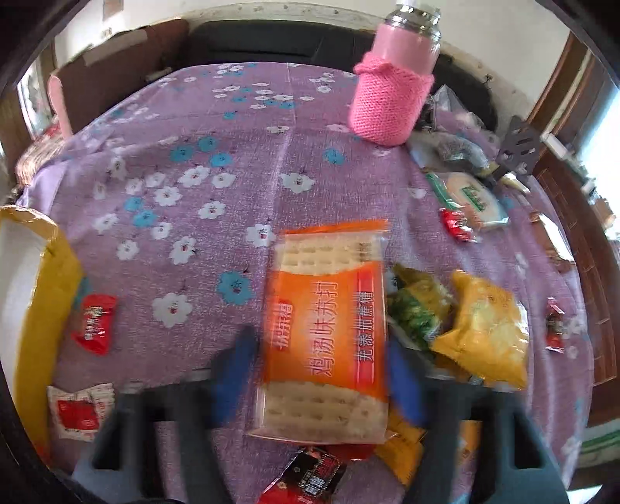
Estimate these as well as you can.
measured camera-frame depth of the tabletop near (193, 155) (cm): 17.7
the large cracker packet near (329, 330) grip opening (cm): 5.7
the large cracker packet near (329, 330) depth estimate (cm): 10.5
